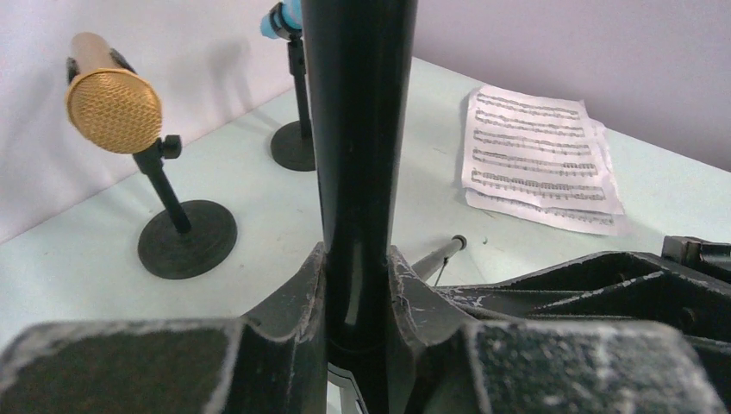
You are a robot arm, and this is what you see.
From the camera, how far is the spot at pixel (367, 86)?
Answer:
Looks like 6.3 centimetres.
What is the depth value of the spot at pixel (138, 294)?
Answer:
Its depth is about 40.2 centimetres.
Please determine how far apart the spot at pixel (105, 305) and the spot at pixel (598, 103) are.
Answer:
approx 80.0 centimetres
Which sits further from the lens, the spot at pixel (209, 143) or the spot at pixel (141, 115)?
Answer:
the spot at pixel (209, 143)
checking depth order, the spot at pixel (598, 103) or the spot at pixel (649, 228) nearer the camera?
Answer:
I'd say the spot at pixel (649, 228).
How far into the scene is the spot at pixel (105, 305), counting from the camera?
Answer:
39.2 centimetres, roughly.
